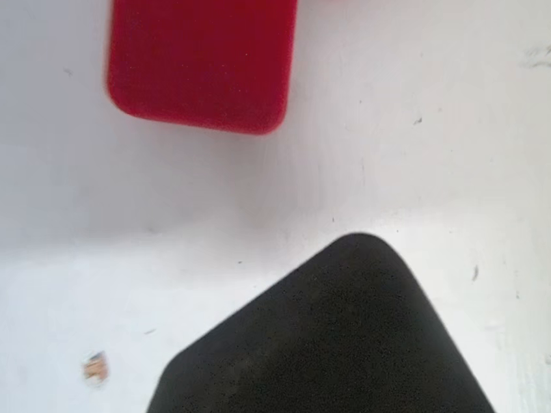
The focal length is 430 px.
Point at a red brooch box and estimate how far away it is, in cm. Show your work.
Pixel: (202, 15)
Edges: (111, 6), (295, 27)
Apparent size = √((295 − 111)² + (27 − 6)²) = 185 px
True size ≈ 5.5 cm
Distance from the camera = focal length × true size ÷ apparent size = 430 × 5.5 ÷ 185 = 12.8 cm
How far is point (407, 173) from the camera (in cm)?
16.6
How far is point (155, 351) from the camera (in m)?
0.16
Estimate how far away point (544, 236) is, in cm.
17.3
